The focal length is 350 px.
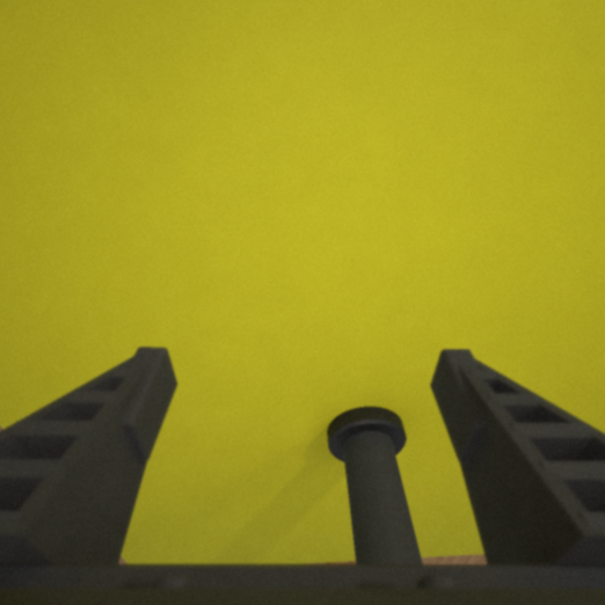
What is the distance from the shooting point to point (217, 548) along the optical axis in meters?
0.610

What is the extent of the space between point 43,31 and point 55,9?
0.014 metres

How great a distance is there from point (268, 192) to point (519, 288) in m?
0.227

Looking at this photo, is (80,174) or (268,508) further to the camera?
(268,508)

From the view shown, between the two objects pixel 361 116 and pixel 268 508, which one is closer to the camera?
pixel 361 116

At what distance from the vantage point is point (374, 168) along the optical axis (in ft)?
0.789

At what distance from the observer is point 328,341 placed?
333mm

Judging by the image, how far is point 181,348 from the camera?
0.334 meters

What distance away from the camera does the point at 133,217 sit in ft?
0.845

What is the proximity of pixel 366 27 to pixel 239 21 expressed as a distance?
0.070 meters

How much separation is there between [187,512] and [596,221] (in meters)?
0.606

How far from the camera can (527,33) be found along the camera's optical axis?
7.80 inches

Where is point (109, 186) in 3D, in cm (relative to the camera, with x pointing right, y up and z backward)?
(-13.3, 8.0, -24.4)

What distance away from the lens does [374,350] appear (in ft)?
1.120

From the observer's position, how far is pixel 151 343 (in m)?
0.330

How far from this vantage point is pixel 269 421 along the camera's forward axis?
403 mm

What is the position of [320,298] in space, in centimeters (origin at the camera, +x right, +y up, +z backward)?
(1.5, 0.3, -30.4)

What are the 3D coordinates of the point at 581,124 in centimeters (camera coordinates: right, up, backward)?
(18.0, 11.5, -22.7)

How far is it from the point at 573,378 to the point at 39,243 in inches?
20.14

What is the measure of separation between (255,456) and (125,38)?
422 mm
